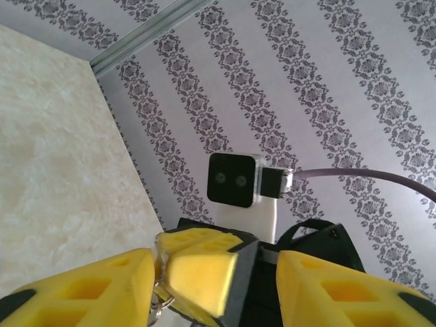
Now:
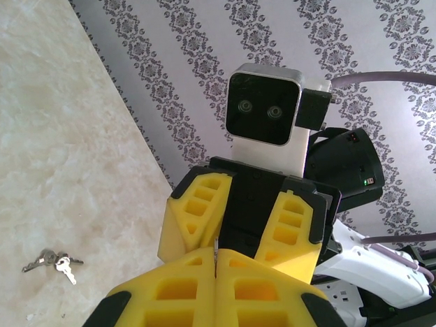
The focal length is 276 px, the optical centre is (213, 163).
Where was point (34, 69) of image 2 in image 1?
[63, 142]
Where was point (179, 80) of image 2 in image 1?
[191, 156]
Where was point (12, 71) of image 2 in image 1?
[45, 144]
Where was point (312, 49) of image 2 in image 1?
[314, 132]
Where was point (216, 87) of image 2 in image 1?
hidden
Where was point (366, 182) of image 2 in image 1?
moved
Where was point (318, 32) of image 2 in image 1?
[318, 117]
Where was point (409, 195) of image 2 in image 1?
[426, 276]
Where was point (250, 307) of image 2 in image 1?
on the gripper
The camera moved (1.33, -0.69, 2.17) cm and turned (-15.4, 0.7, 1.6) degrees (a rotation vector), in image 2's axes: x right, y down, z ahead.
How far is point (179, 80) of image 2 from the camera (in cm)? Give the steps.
Match in image 1: (191, 156)
Lens distortion: small
Without the rotation = (191, 156) rotated by (15.4, -0.7, -1.6) degrees = (185, 80)
Parallax in x = 185 - 179 = 6 px, too small to triangulate
Depth ≈ 69.2 cm
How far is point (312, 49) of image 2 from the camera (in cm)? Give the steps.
Match in image 1: (314, 132)
Lens distortion: small
Without the rotation = (314, 132) rotated by (15.4, -0.7, -1.6) degrees = (315, 50)
Parallax in x = 315 - 312 = 3 px, too small to triangulate
Depth ≈ 59.9 cm
